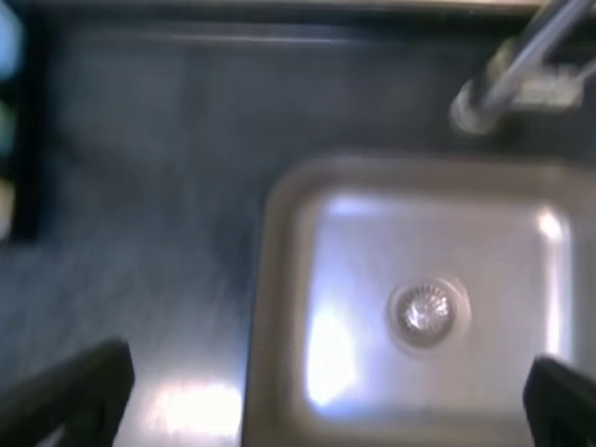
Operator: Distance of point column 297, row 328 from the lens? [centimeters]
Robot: Approximately 41.5 cm.
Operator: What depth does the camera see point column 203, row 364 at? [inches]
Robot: Depth: 16.4 in.
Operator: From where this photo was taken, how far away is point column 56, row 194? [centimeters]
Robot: 45.0 cm, roughly.
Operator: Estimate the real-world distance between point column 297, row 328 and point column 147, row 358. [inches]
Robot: My estimate is 6.2 in.
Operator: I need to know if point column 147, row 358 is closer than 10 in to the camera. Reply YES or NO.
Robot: NO
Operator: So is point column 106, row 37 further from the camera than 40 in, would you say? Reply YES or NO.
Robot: NO
